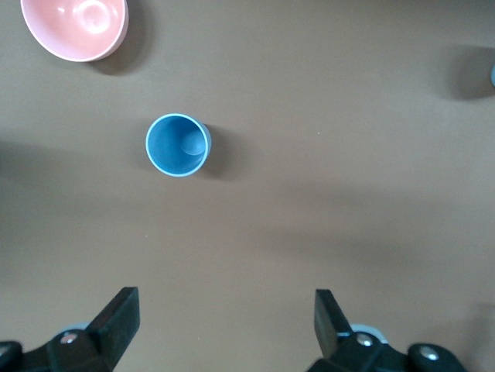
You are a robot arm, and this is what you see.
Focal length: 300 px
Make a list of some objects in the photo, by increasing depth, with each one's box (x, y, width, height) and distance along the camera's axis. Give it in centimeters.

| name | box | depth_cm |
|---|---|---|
| pink bowl | [21, 0, 107, 62] | 43.0 |
| blue cup | [145, 113, 66, 64] | 47.0 |

